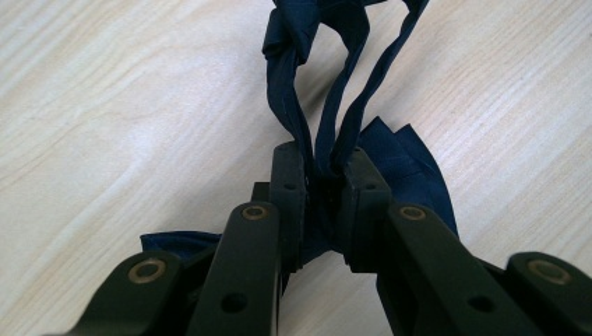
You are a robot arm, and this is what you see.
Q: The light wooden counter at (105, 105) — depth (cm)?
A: around 13.0 centimeters
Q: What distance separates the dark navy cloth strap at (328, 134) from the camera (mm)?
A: around 101 millimeters
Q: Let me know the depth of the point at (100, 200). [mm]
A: around 129 millimeters
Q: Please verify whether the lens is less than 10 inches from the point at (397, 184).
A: yes
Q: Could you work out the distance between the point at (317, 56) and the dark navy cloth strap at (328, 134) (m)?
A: around 0.045 meters
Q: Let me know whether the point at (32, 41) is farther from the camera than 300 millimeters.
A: no
